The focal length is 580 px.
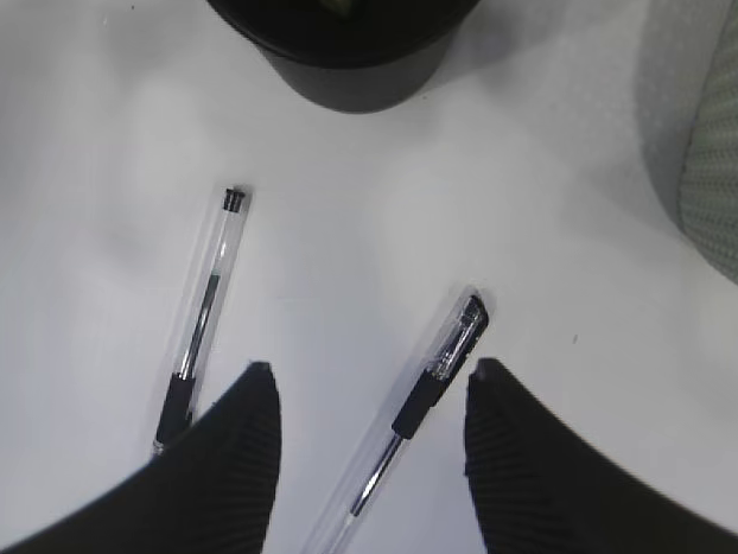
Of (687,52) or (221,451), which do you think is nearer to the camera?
(221,451)

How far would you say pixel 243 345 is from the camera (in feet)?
0.846

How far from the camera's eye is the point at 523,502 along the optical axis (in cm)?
8.3

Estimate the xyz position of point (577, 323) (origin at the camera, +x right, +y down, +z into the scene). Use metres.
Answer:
(0.090, 0.020, 0.253)

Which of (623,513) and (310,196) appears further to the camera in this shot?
(310,196)

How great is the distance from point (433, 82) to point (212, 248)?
11.7cm

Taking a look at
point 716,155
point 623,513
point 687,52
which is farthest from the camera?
point 687,52

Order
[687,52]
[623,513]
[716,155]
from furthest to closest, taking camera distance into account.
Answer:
[687,52], [716,155], [623,513]

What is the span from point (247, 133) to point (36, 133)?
8.8cm

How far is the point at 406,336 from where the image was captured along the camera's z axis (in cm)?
25.5

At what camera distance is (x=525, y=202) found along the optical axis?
0.245 m

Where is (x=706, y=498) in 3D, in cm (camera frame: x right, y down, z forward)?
(15.1, 9.9, 26.4)

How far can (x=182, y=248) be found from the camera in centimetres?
25.1

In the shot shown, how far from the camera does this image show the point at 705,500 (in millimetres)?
264

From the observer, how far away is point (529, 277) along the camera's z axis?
25.0 centimetres

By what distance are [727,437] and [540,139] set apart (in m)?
0.155

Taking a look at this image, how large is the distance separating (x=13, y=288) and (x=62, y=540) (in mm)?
227

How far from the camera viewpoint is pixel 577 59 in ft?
0.772

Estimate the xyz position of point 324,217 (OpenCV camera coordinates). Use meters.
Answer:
(-0.019, -0.025, 0.248)

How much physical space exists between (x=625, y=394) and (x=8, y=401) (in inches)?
10.71

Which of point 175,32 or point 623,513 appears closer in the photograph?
point 623,513

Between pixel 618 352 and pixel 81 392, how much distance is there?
23.6 centimetres

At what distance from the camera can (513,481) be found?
89 mm
